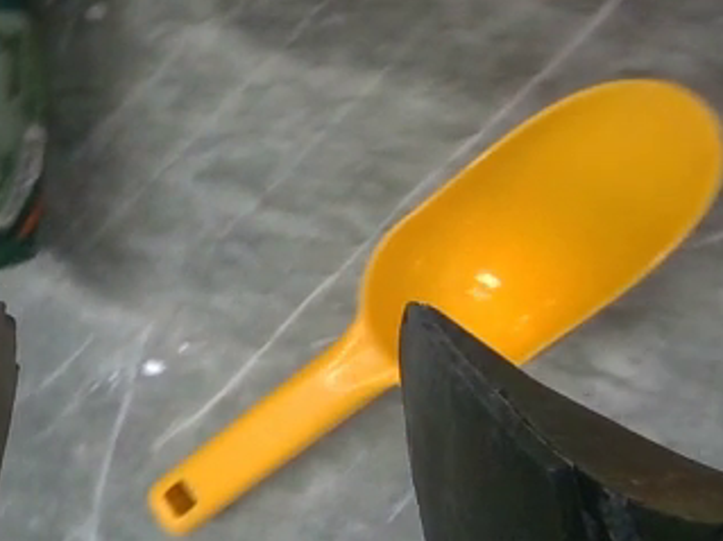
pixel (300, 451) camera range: 12.3 inches
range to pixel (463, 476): 4.3 inches
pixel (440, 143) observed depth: 12.9 inches
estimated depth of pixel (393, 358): 11.5 inches
